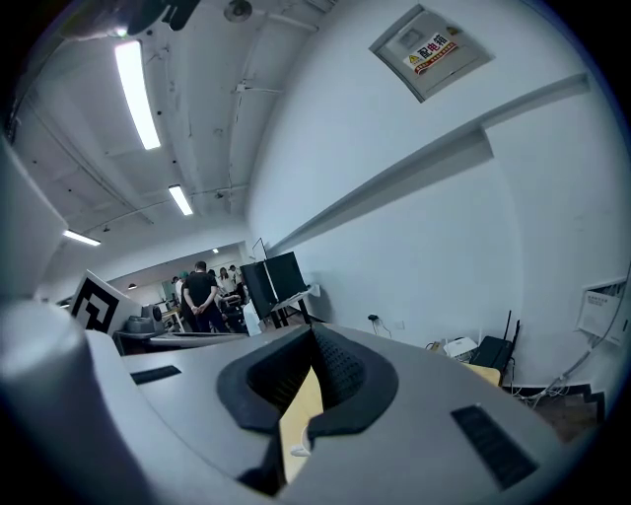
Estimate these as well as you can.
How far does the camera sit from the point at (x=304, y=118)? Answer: 1.12 m
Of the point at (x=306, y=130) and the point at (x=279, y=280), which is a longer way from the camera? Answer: the point at (x=279, y=280)
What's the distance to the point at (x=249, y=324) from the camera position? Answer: 1.47 m
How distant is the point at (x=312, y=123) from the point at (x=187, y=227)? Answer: 4.27 m
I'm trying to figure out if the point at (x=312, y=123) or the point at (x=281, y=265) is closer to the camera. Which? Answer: the point at (x=312, y=123)
